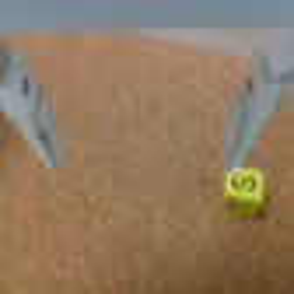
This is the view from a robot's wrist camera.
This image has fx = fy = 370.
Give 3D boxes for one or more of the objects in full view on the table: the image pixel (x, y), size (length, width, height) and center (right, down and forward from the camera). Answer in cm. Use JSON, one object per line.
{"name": "yellow letter cube", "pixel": [243, 187], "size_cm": [4.9, 4.8, 3.4], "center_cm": [9.6, 3.9, 36.0]}

